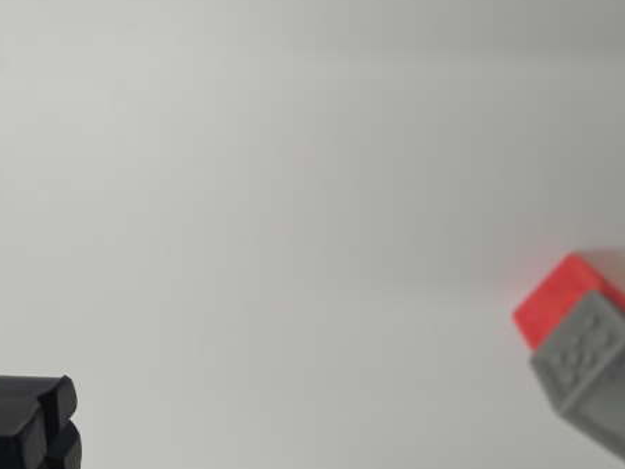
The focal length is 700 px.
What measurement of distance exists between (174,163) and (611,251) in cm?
26.4

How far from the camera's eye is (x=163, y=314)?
17.22 inches

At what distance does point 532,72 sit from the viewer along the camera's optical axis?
384mm

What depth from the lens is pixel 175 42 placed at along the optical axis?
0.388 metres

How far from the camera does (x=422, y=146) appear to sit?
1.309ft

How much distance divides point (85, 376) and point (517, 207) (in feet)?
0.930

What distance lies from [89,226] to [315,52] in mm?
166

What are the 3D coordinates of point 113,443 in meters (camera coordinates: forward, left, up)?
(0.466, 0.126, -0.133)

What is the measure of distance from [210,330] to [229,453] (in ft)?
0.284

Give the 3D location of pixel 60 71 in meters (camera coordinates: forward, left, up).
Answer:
(0.396, 0.137, 0.089)

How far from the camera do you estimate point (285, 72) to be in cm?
39.0

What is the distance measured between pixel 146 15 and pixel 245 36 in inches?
2.09

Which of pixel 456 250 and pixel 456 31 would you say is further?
pixel 456 250

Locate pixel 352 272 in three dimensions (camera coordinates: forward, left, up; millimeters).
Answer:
(425, -24, -23)

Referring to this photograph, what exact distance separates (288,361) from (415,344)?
80 mm

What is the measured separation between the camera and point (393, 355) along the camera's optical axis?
44.1 centimetres

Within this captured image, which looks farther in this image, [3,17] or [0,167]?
[0,167]

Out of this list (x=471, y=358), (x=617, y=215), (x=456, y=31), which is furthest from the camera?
(x=471, y=358)

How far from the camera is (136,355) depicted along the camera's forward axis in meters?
0.447

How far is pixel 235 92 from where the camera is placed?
39.5 centimetres

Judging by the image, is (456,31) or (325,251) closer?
(456,31)

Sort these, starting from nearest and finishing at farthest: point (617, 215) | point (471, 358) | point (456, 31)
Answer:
point (456, 31) < point (617, 215) < point (471, 358)

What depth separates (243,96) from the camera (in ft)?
1.297
